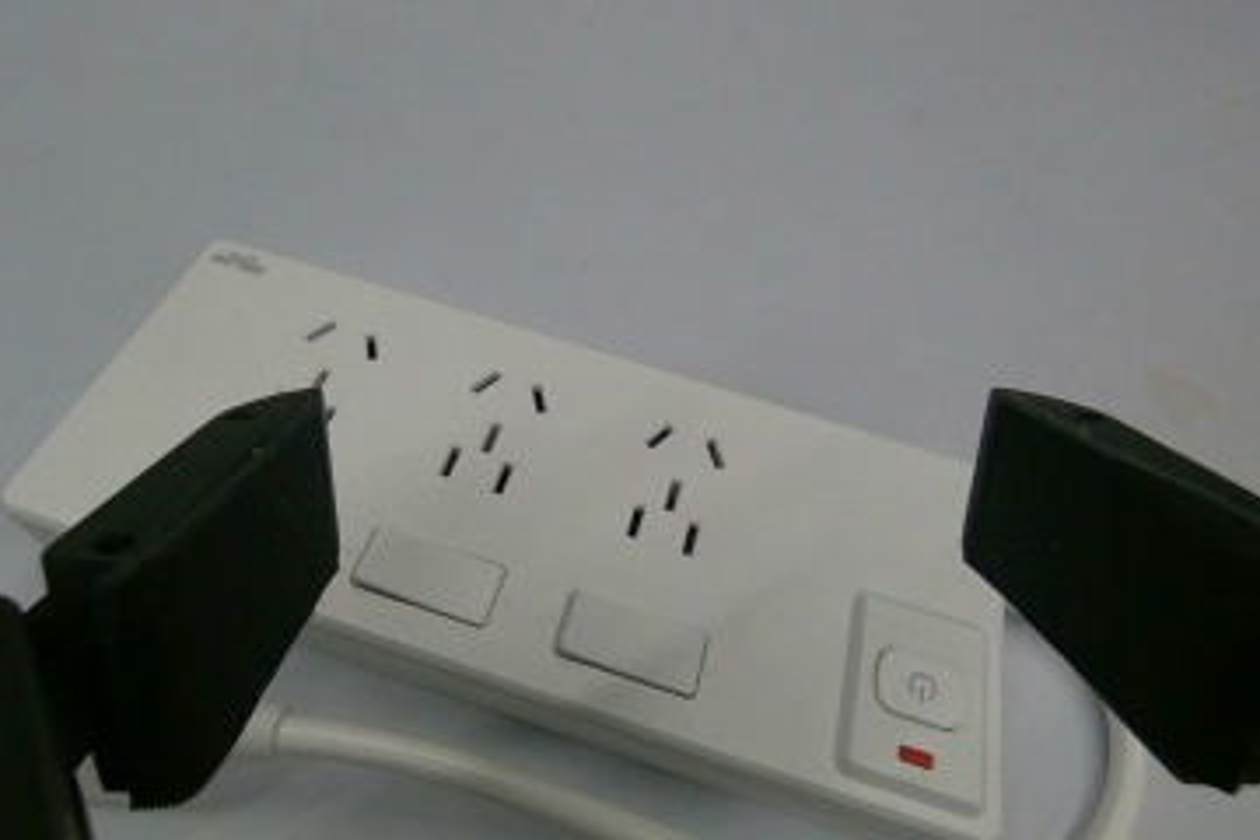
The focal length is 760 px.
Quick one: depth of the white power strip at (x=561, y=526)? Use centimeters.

Around 16.7 centimeters.

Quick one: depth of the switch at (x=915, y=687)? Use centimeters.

Around 15.2 centimeters.

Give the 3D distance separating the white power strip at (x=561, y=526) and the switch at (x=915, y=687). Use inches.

Around 3.1 inches.

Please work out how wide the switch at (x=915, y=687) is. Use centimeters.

Around 1.1 centimeters.

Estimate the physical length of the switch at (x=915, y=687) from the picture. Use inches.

Around 0.7 inches.

